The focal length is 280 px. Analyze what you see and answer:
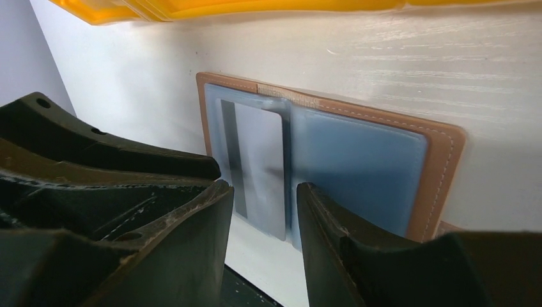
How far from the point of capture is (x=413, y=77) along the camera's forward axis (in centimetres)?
10.0

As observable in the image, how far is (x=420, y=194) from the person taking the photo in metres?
0.113

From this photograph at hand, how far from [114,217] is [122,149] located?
0.140ft

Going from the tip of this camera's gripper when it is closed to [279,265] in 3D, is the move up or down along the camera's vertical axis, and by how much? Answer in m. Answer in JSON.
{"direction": "down", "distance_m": 0.069}

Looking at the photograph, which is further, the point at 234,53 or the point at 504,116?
the point at 234,53

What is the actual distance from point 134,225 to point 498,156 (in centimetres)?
17.2

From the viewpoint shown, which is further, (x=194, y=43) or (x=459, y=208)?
(x=194, y=43)

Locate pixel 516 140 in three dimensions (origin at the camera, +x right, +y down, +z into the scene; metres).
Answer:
(0.078, -0.004, 0.086)

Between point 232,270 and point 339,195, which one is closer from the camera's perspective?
point 339,195

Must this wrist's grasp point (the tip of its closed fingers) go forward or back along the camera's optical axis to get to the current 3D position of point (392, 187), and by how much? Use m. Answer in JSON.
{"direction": "back", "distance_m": 0.028}

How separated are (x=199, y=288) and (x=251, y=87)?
11.2 centimetres

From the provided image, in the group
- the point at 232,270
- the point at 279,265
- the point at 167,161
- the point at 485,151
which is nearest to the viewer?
the point at 485,151

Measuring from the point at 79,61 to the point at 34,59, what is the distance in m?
0.221

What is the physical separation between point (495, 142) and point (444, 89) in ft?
0.077

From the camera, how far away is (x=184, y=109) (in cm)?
22.6

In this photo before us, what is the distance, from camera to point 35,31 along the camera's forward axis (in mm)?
508

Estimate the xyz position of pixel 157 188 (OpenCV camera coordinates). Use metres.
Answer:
(-0.062, 0.020, 0.152)

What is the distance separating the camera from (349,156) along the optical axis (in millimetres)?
130

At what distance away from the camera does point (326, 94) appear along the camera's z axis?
12.8cm

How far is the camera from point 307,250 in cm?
12.1

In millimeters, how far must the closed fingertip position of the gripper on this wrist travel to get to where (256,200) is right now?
46

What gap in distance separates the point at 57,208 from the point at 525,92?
7.80 inches

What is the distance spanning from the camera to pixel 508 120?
0.280 ft

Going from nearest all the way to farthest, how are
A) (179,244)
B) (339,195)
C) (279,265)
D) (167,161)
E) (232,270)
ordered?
(179,244), (339,195), (167,161), (279,265), (232,270)

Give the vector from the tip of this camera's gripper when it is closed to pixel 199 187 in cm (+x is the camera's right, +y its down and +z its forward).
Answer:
(-3.8, 0.2, 1.2)

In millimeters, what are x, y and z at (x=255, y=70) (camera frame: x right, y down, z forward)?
(-7, -46, 154)

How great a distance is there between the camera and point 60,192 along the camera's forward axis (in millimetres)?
134
